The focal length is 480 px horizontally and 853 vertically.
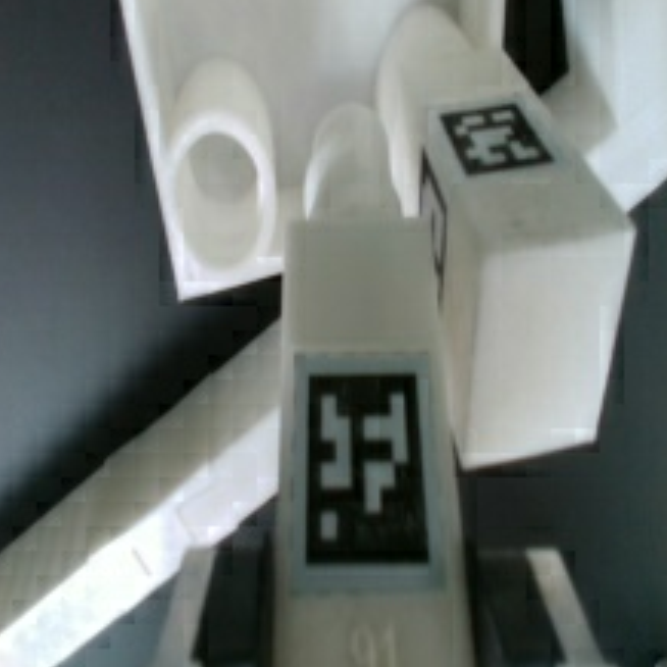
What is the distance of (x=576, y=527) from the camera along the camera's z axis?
26.7 centimetres

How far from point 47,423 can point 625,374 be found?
10.11 inches

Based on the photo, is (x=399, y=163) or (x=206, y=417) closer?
(x=399, y=163)

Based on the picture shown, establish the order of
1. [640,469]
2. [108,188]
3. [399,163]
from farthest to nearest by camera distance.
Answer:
[640,469], [108,188], [399,163]

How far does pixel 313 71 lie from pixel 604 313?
3.91 inches

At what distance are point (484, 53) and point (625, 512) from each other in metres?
0.20

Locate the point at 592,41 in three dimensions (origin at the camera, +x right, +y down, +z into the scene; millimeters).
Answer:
(85, -54, 159)

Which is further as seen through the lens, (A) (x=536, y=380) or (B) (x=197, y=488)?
(B) (x=197, y=488)

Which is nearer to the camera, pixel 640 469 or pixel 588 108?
pixel 588 108

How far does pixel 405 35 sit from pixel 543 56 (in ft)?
0.19

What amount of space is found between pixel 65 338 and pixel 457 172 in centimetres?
14.8

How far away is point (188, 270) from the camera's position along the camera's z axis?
0.471 ft

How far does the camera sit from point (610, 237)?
0.298ft

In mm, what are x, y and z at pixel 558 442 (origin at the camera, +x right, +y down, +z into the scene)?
(48, 13, 104)

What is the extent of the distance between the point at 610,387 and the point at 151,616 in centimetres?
23.3

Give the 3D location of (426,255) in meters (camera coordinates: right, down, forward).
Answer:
(0.017, -0.008, 0.086)

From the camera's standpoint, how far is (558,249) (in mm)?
90

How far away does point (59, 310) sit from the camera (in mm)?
176

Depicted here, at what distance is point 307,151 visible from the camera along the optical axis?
16.7 centimetres

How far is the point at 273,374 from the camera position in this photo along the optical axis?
178mm

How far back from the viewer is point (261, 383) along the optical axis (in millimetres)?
179

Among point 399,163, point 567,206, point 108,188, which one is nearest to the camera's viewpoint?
point 567,206

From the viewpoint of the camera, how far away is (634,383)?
23.7 cm
